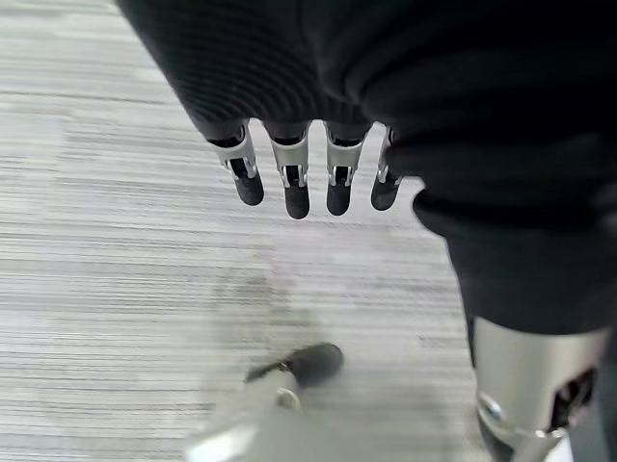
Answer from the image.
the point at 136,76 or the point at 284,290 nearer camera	The point at 284,290
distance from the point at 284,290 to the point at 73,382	410mm
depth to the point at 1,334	543mm
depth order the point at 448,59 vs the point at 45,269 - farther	The point at 45,269
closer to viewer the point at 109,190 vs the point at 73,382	The point at 73,382
